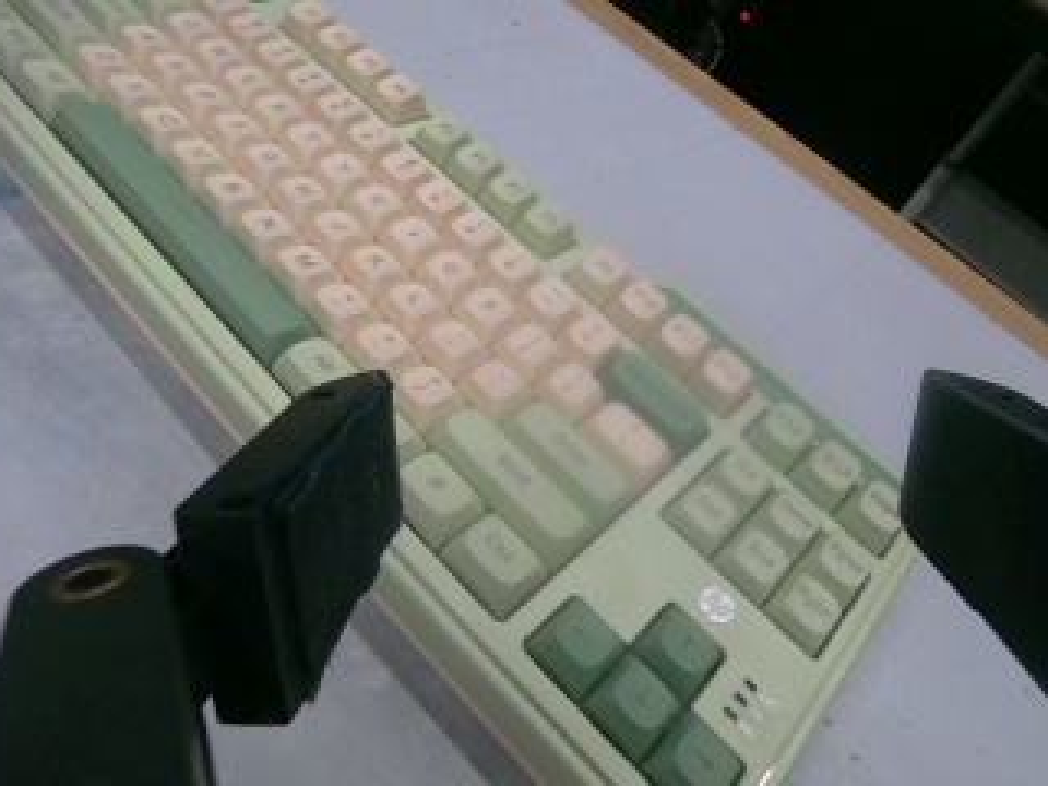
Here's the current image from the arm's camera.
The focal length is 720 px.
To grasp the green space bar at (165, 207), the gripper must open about 17 mm.
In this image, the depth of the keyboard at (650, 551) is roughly 197 mm.
